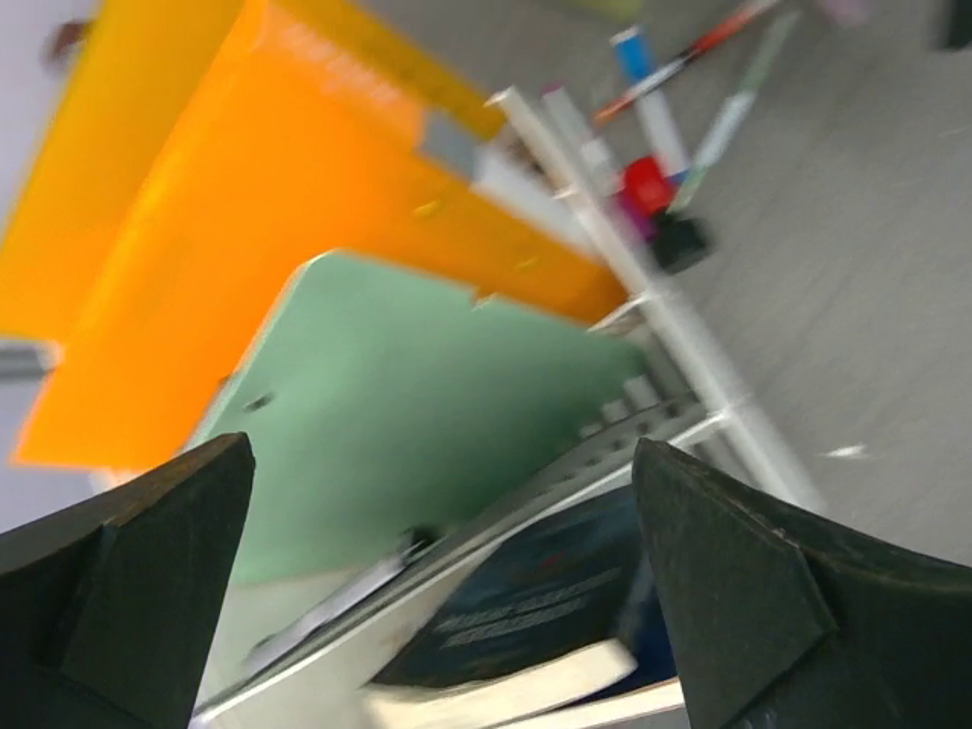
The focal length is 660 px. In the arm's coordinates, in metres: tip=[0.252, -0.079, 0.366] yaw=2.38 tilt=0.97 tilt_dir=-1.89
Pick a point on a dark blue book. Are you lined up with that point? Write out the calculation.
Dark blue book: at (542, 641)
Going straight down, the gripper lands at: (715, 381)
Error right in the image ~ -0.044 m
Error up in the image ~ -0.119 m
Image right, in the arm's axes = (cos(yaw), sin(yaw)) = (cos(2.38), sin(2.38)) = (-0.724, 0.690)
Image up, in the arm's axes = (-sin(yaw), cos(yaw)) = (-0.690, -0.724)
Move = error right * image right + error up * image up = -0.044 * (-0.724, 0.690) + (-0.119) * (-0.690, -0.724) = (0.114, 0.056) m
New position = tip + move = (0.252, -0.079) + (0.114, 0.056) = (0.366, -0.023) m
Length of the move = sqrt(0.114**2 + 0.056**2) = 0.127 m
Lined up (within 0.02 m)? 0.127 >= 0.02, so no
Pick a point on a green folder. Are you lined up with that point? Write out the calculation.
Green folder: at (409, 395)
Going straight down, the gripper lands at: (715, 381)
Error right in the image ~ -0.093 m
Error up in the image ~ 0.001 m
Image right, in the arm's axes = (cos(yaw), sin(yaw)) = (cos(2.38), sin(2.38)) = (-0.724, 0.690)
Image up, in the arm's axes = (-sin(yaw), cos(yaw)) = (-0.690, -0.724)
Move = error right * image right + error up * image up = -0.093 * (-0.724, 0.690) + 0.001 * (-0.690, -0.724) = (0.067, -0.065) m
New position = tip + move = (0.252, -0.079) + (0.067, -0.065) = (0.319, -0.144) m
Length of the move = sqrt(0.067**2 + (-0.065)**2) = 0.093 m
Lined up (within 0.02 m)? 0.093 >= 0.02, so no
